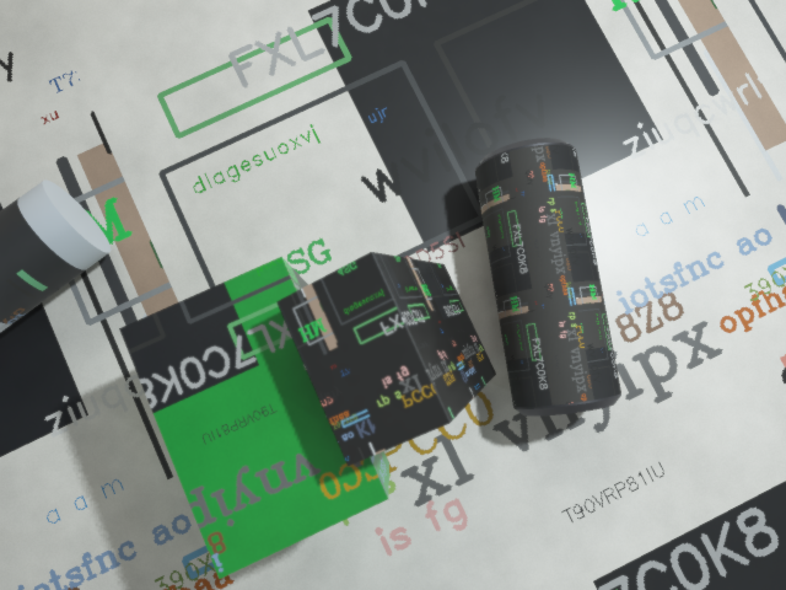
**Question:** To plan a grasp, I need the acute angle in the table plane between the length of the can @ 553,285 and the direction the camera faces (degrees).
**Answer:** 9 deg.

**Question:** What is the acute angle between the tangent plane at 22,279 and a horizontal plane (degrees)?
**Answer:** 49 deg.

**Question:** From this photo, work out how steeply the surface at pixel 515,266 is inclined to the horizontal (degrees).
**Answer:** 45 deg.

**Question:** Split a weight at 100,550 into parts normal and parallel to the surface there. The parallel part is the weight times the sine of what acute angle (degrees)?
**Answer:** 0 deg.

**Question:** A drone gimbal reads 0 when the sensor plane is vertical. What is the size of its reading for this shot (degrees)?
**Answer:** 83 deg.

